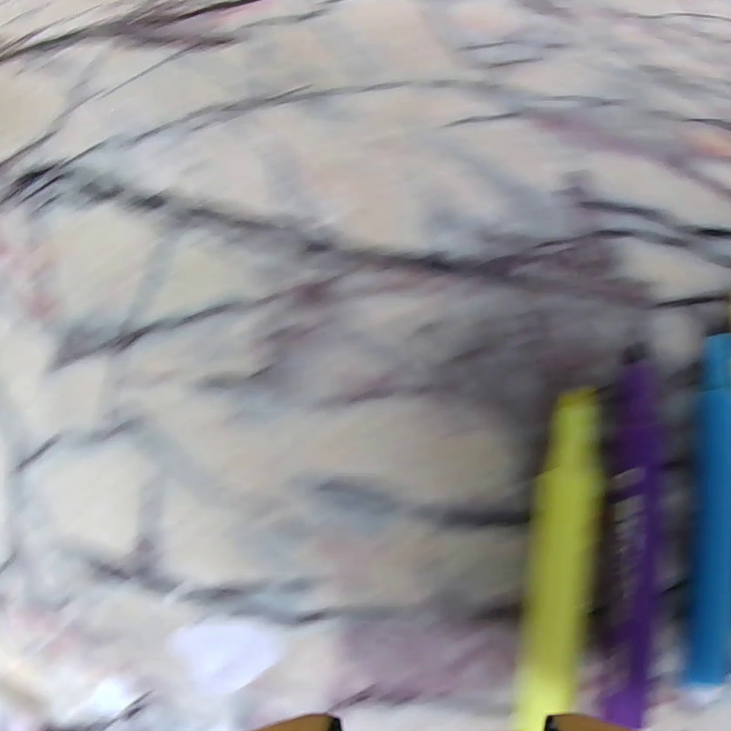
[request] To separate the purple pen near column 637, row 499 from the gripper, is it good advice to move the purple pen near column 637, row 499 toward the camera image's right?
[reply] yes
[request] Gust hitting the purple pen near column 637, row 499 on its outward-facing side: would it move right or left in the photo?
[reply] left
